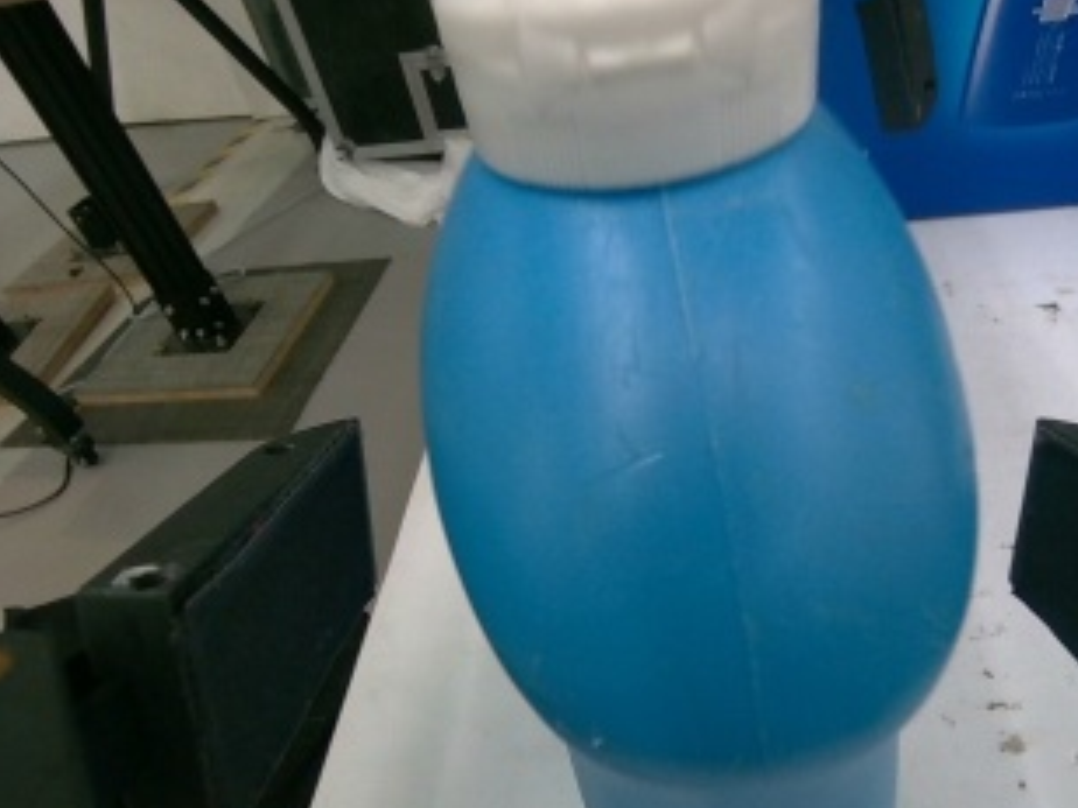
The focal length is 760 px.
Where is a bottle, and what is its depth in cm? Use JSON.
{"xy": [701, 442], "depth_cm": 5.9}
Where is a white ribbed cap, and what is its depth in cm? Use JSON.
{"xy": [628, 89], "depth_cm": 5.8}
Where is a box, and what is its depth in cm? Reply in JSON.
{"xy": [1020, 99], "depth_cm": 33.5}
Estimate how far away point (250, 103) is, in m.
2.677
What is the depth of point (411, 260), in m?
1.736
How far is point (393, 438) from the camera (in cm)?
129.1
